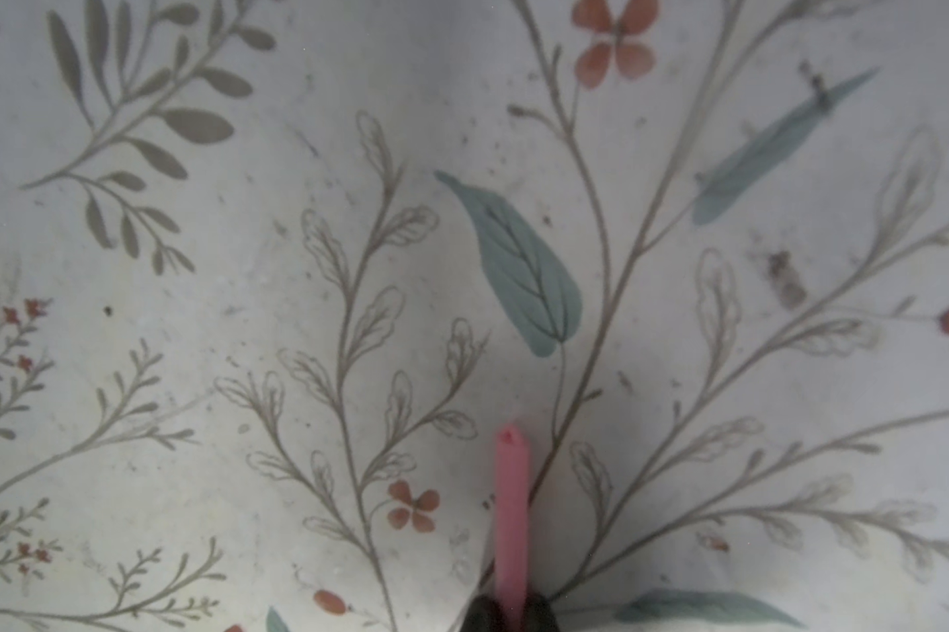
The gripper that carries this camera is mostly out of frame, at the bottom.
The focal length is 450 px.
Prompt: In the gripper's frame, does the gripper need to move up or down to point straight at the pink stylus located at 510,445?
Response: For pointing at the pink stylus located at 510,445, the required vertical shift in the tool frame is up.

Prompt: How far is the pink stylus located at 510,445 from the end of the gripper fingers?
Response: Right now, the pink stylus located at 510,445 is 38 millimeters from the gripper tips.

